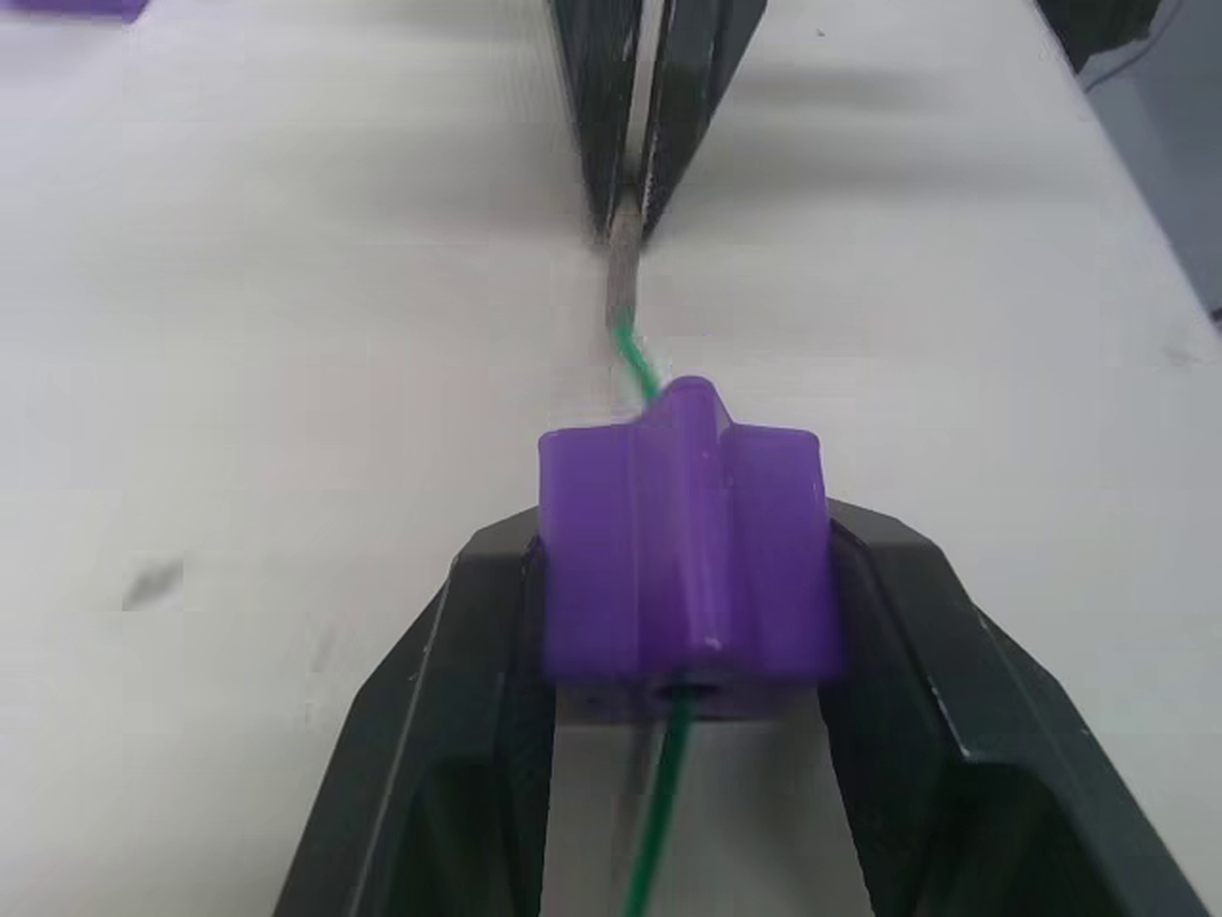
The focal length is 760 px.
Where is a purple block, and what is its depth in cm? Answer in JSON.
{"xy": [684, 526], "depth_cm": 7.4}
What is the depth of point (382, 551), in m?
0.099
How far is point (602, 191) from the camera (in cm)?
12.1
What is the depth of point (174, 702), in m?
0.089
